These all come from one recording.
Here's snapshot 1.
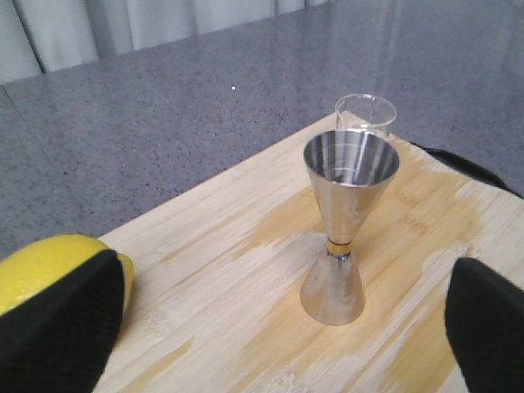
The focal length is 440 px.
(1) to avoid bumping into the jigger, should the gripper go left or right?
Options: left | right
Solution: left
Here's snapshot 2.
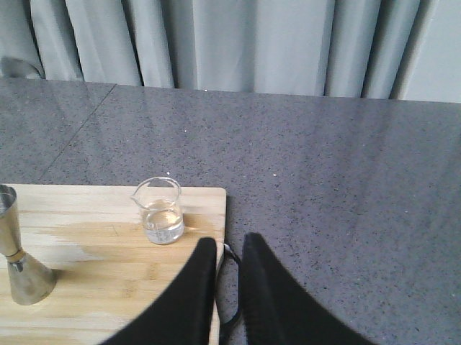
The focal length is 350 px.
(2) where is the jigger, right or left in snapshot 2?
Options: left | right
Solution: left
